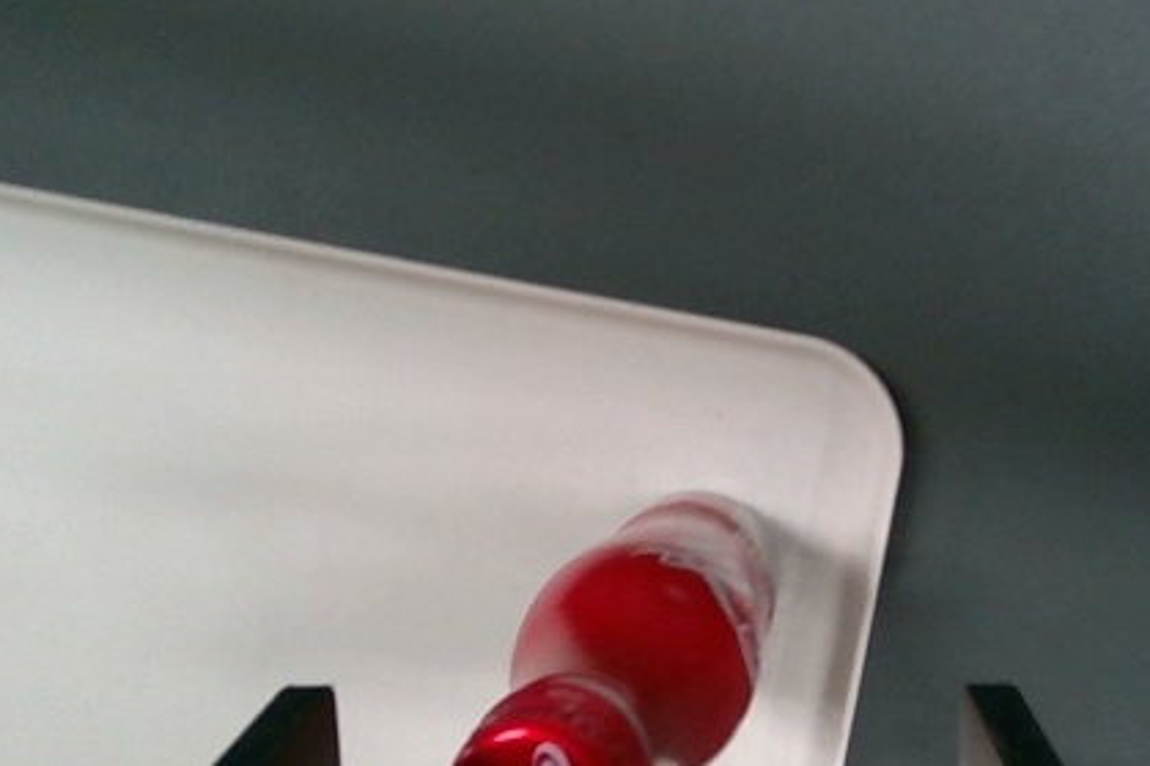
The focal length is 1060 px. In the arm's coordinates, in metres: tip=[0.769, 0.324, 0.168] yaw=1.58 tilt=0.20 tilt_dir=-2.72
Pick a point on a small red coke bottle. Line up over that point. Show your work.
Small red coke bottle: at (632, 668)
Going straight down, the gripper lands at: (680, 624)
Offset right in the image ≈ -0.009 m
Offset up in the image ≈ -0.006 m
Image right, in the arm's axes = (cos(yaw), sin(yaw)) = (cos(1.58), sin(1.58)) = (-0.009, 1.000)
Image up, in the arm's axes = (-sin(yaw), cos(yaw)) = (-1.000, -0.009)
Move = offset right * image right + offset up * image up = -0.009 * (-0.009, 1.000) + (-0.006) * (-1.000, -0.009) = (0.006, -0.009) m
Goal = tip + move = (0.769, 0.324) + (0.006, -0.009) = (0.775, 0.315) m
Distance to move = sqrt(0.006^2 + (-0.009)^2) = 0.011 m
Lined up before the move (within 0.02 m)? 0.011 < 0.02, so yes
